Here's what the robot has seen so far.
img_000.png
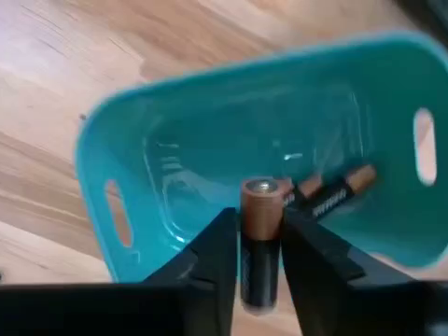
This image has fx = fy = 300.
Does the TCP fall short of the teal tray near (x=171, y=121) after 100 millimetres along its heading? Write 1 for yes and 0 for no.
0
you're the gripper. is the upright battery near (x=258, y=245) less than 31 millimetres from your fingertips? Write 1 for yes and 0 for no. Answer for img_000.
1
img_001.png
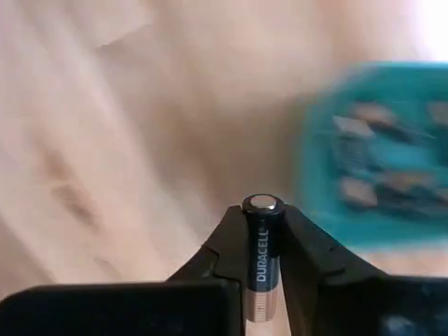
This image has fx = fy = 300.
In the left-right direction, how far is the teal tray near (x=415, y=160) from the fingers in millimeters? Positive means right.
+116
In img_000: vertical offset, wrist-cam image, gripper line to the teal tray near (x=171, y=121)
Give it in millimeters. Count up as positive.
+20
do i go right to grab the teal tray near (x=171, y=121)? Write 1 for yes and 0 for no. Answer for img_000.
0
